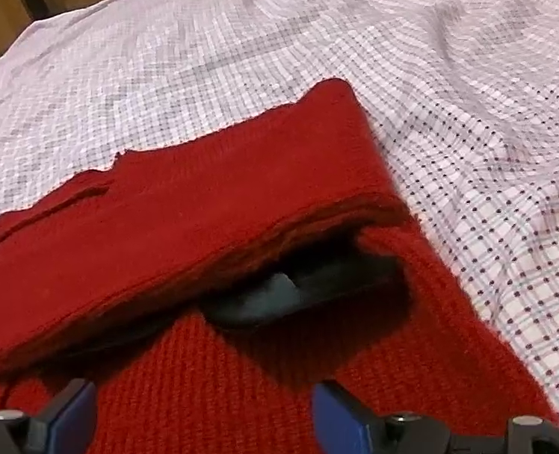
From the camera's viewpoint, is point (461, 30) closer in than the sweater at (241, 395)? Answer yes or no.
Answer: no
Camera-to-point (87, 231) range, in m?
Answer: 0.333 m
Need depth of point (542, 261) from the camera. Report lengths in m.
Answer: 0.183 m
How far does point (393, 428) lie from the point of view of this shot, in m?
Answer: 0.095 m
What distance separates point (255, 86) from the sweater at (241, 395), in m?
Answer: 0.314 m
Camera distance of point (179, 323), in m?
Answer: 0.230 m
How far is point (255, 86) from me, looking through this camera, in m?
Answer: 0.447 m
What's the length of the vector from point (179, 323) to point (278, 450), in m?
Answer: 0.085 m
